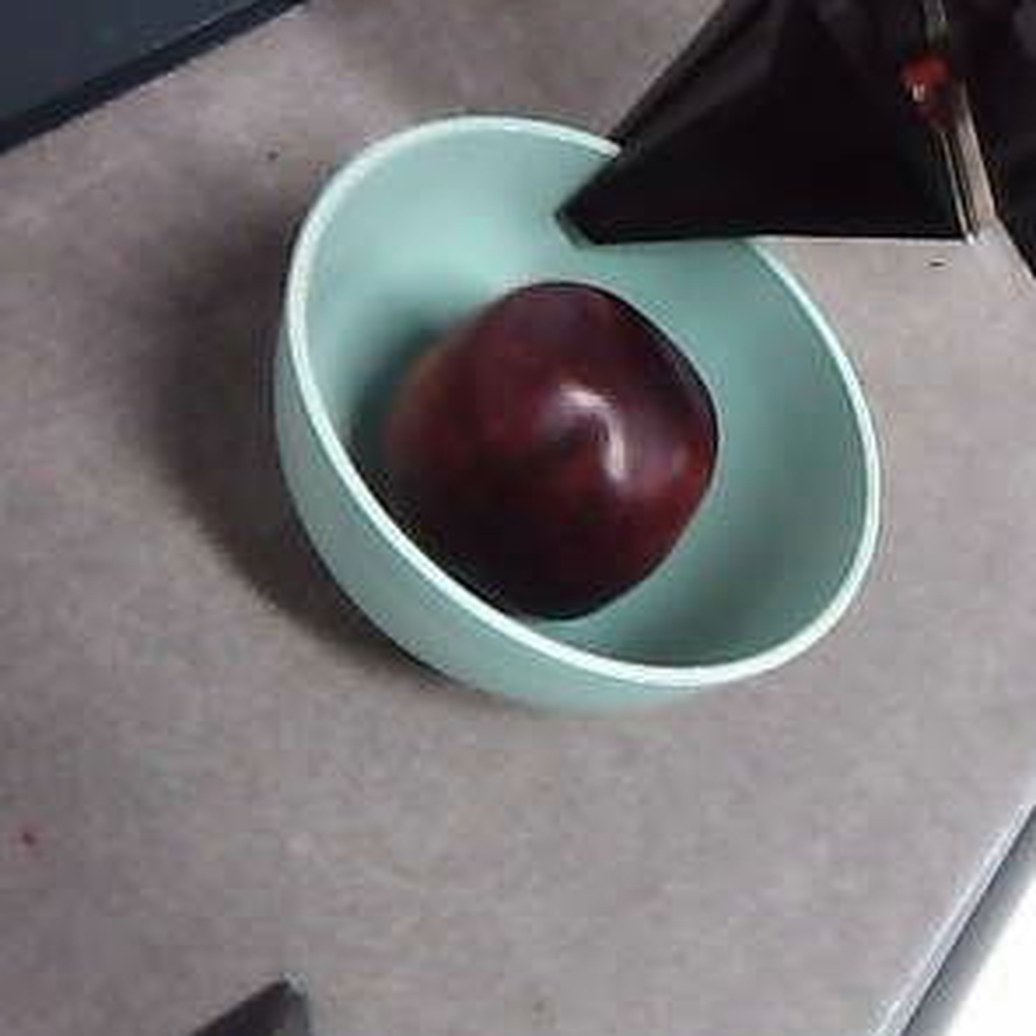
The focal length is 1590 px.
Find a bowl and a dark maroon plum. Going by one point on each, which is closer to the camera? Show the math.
Bowl: pixel (435, 218), depth: about 32.0 cm
Dark maroon plum: pixel (554, 435), depth: about 28.8 cm
Depths: 28.8 < 32.0
Closer: dark maroon plum
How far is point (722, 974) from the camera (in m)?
0.324
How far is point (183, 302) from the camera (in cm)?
32.7
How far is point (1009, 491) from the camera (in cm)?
41.9
